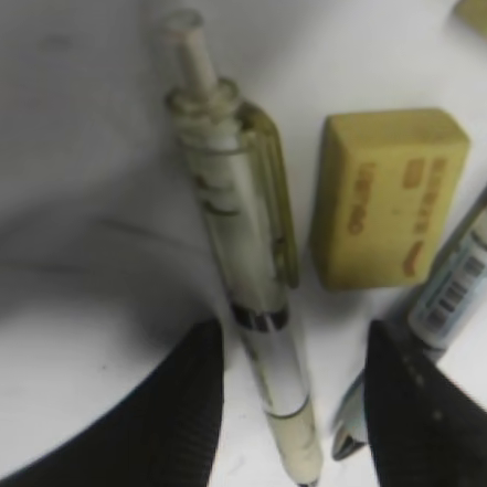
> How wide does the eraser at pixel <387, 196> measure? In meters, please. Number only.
0.023
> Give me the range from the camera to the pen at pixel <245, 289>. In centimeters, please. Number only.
9.9
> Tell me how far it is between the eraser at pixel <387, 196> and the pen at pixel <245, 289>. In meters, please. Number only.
0.031
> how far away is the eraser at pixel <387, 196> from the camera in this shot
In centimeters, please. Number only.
8.7
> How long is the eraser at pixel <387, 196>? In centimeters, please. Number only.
3.3
